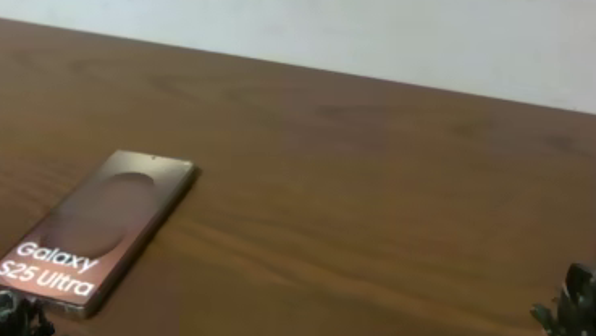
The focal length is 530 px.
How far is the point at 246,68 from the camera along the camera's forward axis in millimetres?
624

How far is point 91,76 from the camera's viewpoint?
579 mm

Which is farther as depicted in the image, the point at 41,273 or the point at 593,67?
the point at 593,67

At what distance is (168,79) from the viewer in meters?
0.59

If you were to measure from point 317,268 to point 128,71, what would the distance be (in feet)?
1.21

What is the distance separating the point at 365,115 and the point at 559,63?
0.21 meters

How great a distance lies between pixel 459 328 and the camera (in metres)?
0.32

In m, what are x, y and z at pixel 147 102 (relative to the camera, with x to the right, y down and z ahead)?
(-0.156, -0.068, 0.537)

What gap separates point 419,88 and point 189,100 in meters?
0.26

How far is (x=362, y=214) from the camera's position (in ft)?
1.32

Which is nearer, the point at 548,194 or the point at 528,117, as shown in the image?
the point at 548,194

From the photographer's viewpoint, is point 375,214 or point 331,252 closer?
point 331,252

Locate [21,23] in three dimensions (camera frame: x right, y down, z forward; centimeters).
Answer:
(-39.3, -20.6, 71.6)

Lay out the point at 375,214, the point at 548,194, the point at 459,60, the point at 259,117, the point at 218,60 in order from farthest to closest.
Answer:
the point at 218,60 → the point at 459,60 → the point at 259,117 → the point at 548,194 → the point at 375,214

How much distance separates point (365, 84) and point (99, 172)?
1.045 ft

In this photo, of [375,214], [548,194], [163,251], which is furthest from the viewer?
[548,194]

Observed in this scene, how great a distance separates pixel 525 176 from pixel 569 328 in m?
0.40

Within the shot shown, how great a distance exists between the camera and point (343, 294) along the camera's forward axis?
1.095ft

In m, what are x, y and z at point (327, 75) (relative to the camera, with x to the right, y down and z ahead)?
(0.034, -0.111, 0.618)

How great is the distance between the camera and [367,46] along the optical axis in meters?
0.60

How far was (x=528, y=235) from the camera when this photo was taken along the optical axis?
0.39 m

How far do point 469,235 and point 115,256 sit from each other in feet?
0.81

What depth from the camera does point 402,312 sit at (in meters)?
0.32
